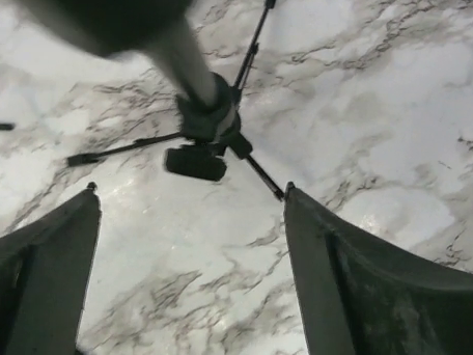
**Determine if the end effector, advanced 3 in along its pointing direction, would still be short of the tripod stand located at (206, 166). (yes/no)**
no

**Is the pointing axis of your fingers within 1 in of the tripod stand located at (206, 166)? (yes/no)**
no

